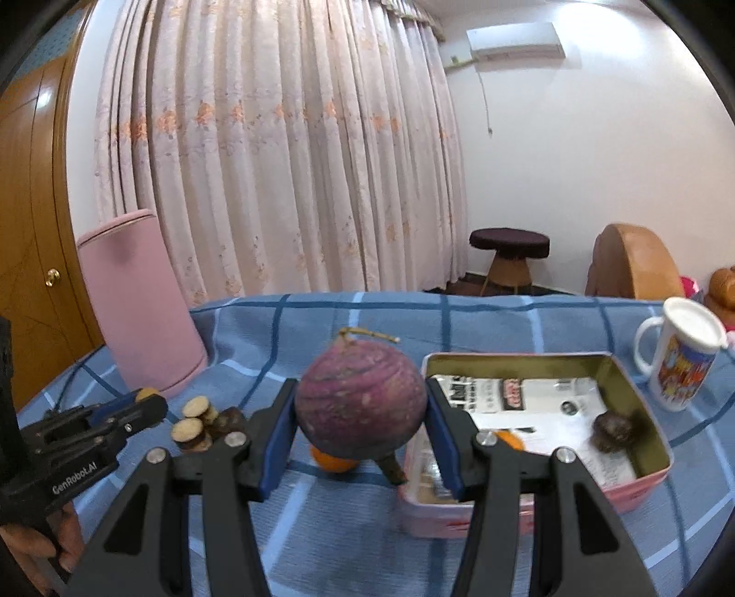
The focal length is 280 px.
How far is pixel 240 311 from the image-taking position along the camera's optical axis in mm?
374

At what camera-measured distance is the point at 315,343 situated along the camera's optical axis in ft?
1.09

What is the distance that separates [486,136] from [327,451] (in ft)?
8.64

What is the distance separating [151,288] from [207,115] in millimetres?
924

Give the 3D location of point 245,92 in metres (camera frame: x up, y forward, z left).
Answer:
(0.951, 0.856, 0.483)

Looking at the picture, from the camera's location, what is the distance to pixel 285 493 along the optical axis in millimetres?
174

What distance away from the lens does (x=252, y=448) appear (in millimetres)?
74

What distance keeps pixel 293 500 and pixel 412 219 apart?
1880 millimetres

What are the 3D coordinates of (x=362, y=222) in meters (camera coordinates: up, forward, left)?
(0.489, 1.437, -0.022)

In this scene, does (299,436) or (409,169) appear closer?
(299,436)

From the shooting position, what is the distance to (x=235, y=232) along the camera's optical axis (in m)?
1.03

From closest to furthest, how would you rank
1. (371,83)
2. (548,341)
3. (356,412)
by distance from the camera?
(356,412), (548,341), (371,83)

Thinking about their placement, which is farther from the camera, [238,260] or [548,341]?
[238,260]

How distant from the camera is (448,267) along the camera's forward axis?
2285mm

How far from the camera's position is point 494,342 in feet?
0.91

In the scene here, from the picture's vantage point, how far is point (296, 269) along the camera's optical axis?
49.52 inches

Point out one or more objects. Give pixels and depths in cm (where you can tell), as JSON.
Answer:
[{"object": "purple round fruit", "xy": [361, 404], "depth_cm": 8.6}, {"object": "open pink tin", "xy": [643, 404]}, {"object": "printed mug", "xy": [685, 354]}]

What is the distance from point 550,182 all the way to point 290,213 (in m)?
2.04
